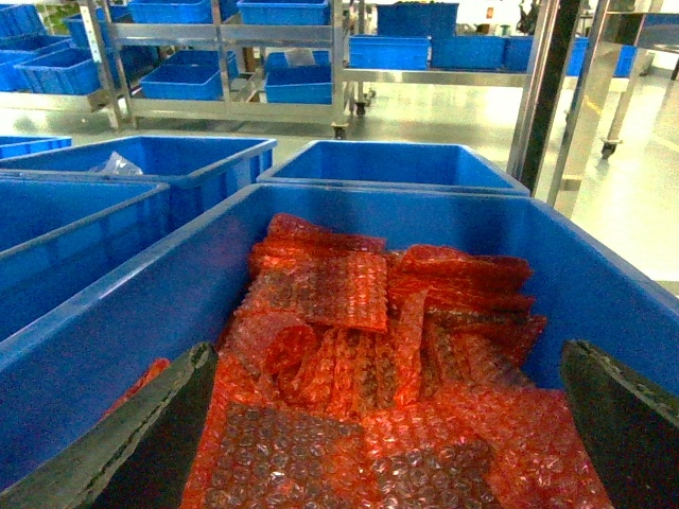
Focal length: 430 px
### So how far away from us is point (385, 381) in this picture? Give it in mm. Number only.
325

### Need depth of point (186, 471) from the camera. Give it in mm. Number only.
87

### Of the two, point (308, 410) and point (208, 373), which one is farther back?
point (308, 410)

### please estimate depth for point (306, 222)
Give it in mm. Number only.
507

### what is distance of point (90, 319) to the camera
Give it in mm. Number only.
233

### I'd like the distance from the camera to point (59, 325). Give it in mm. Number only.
214

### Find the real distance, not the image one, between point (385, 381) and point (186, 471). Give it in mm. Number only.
250

